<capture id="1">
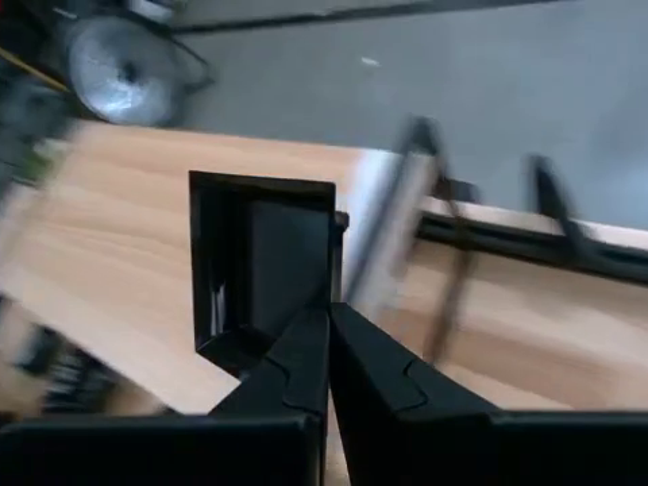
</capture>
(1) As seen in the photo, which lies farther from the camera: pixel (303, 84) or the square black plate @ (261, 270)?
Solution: pixel (303, 84)
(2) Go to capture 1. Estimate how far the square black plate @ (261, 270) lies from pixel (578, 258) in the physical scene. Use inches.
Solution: 10.8 inches
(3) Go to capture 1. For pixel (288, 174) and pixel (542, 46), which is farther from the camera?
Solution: pixel (542, 46)
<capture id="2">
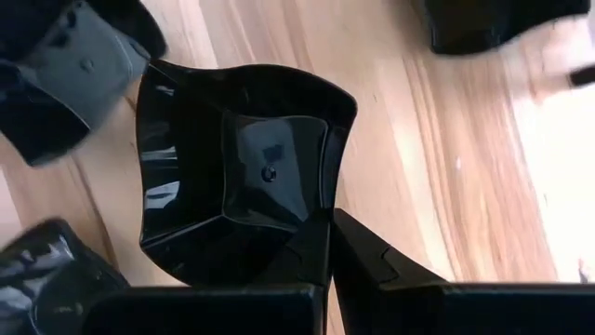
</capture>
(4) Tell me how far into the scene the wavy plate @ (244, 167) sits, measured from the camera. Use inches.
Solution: 4.7 inches
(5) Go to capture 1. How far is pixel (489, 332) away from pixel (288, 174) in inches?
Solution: 7.7 inches
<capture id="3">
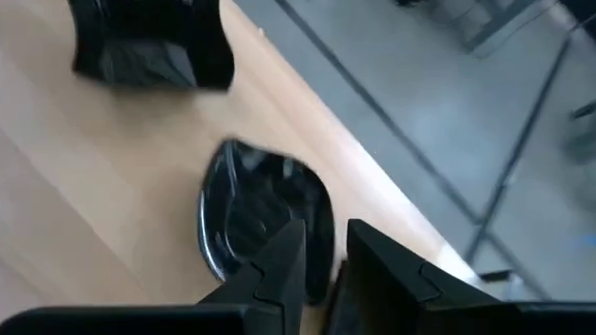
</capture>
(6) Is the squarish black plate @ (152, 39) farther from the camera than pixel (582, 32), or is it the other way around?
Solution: pixel (582, 32)
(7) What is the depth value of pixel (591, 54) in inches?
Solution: 132.7 inches
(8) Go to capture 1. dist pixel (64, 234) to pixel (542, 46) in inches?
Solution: 60.6 inches
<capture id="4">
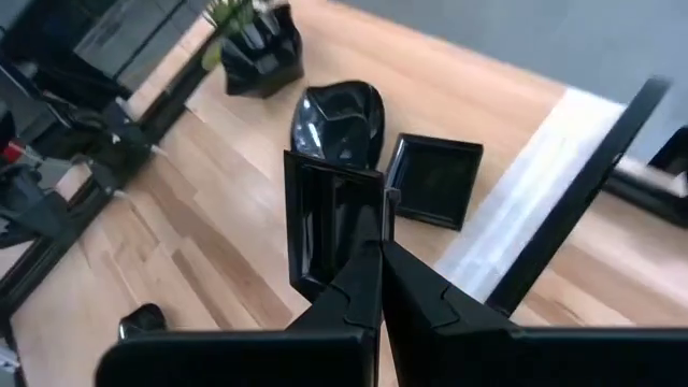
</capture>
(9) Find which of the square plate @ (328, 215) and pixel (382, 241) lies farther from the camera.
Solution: the square plate @ (328, 215)
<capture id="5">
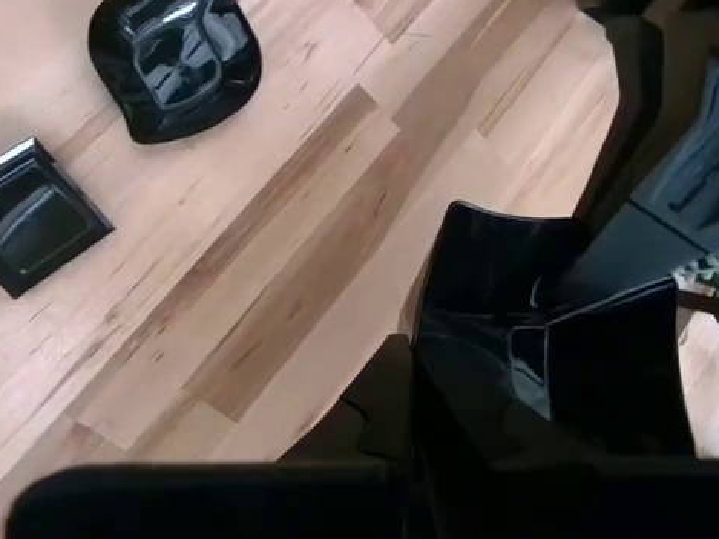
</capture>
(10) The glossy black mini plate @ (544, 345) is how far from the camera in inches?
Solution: 5.4 inches
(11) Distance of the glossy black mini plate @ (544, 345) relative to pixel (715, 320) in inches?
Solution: 8.1 inches
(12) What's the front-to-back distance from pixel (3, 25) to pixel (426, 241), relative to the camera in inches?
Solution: 4.2 inches
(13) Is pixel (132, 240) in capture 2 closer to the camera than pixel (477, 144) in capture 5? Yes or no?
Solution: yes
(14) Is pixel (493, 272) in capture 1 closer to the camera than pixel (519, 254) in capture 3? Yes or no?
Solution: yes
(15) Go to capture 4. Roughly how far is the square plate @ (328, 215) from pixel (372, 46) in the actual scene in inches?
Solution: 10.4 inches
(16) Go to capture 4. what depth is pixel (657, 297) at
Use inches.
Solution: 11.9 inches
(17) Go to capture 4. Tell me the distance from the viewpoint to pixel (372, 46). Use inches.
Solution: 13.5 inches
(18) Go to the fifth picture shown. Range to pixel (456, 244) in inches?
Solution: 5.0 inches
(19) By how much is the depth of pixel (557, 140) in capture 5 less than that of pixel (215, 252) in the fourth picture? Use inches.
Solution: 4.0 inches
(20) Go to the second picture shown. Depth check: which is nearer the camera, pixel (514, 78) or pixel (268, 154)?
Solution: pixel (268, 154)
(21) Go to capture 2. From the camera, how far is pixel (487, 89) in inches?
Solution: 7.1 inches
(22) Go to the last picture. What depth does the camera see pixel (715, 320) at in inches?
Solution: 10.9 inches
